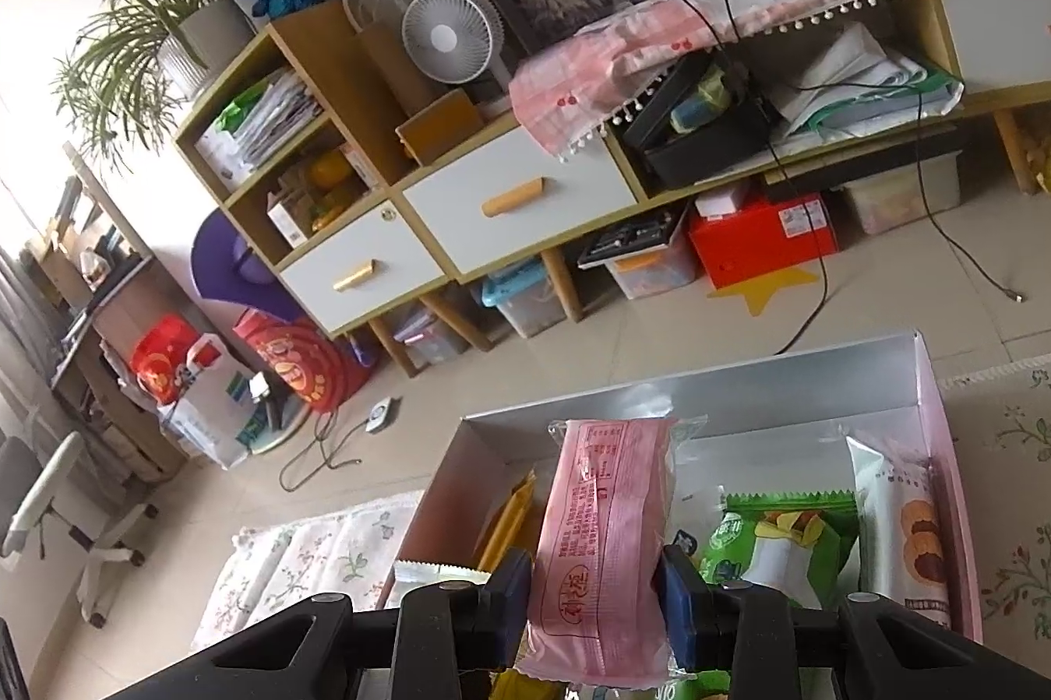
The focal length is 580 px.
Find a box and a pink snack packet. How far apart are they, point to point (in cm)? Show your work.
Box: pixel (938, 413), depth ≈ 19.4 cm
Pink snack packet: pixel (608, 543), depth ≈ 13.0 cm
Gap in the image plane ≈ 13.1 cm
Depth gap = 19.4 − 13.0 = 6.4 cm
Distance = √(gap in the image plane² + depth gap²) = √(13.1² + 6.4²) = 14.6 cm
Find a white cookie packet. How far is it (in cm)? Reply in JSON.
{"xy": [908, 528], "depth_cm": 17.6}
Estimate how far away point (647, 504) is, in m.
0.136
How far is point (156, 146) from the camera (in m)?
0.971
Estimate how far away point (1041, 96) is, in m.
0.571
